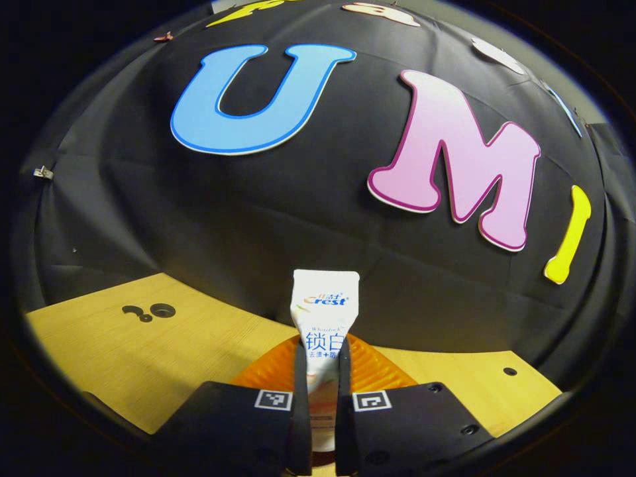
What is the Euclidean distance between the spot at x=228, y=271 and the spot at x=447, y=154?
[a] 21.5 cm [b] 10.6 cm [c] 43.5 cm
c

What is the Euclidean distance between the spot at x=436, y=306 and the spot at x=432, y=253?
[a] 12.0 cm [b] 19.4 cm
a

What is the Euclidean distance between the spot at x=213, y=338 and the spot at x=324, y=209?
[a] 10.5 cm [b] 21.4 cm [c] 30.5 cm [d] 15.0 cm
c

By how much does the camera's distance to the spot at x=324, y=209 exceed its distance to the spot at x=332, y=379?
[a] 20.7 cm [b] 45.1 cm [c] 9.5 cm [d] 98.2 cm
a

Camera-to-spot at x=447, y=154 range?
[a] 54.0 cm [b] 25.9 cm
b

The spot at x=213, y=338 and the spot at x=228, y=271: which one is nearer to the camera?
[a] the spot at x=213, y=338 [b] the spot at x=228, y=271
a

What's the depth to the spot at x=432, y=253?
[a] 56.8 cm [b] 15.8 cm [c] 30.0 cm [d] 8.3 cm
c

